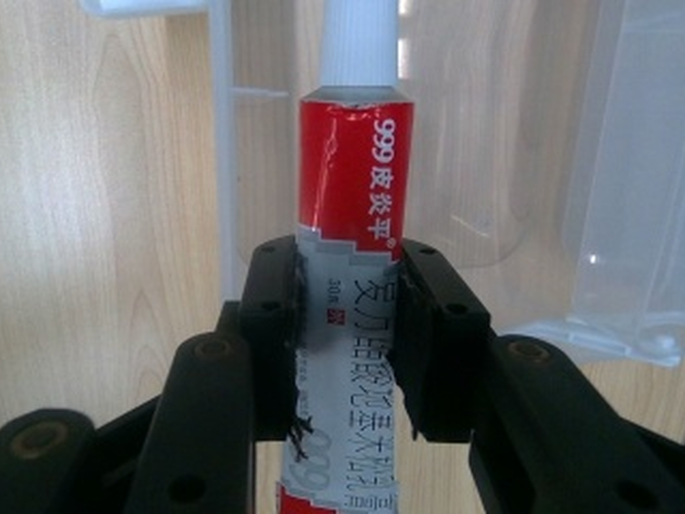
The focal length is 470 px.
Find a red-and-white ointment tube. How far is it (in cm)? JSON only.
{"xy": [356, 112], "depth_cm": 8.1}
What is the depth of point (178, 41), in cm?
22.0
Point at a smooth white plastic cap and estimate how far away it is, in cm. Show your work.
Location: (358, 58)
Opposite edges: (324, 42), (397, 42)
Apparent size = 397 − 324 = 73 px
True size ≈ 1.4 cm
Distance from the camera = focal length × true size / apparent size = 470 × 1.4 / 73 = 9.0 cm
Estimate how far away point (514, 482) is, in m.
0.065
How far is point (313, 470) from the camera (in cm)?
9.6
